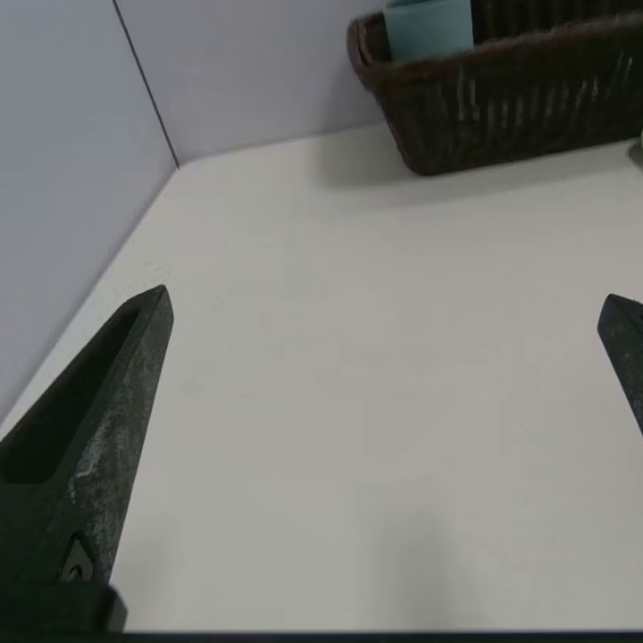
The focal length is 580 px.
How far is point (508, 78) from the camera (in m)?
0.40
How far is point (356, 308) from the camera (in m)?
0.35
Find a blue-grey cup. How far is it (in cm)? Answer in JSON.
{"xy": [446, 28], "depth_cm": 45.0}
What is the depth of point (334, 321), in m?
0.34
